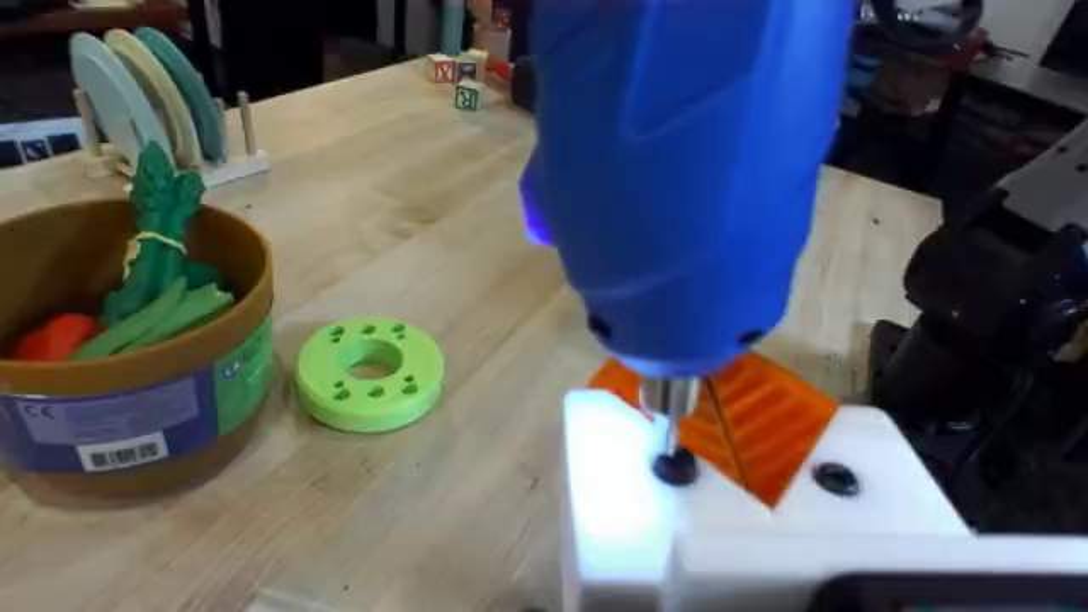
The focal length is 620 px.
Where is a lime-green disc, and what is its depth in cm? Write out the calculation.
Location: (368, 402)
Edge pixels: (296, 375), (442, 375)
Apparent size = 442 − 296 = 146 px
True size ≈ 8.4 cm
Depth = focal length × true size ÷ apparent size = 620 × 8.4 ÷ 146 = 35.7 cm
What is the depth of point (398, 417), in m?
0.356
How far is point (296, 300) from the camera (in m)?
0.445
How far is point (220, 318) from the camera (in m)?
0.268
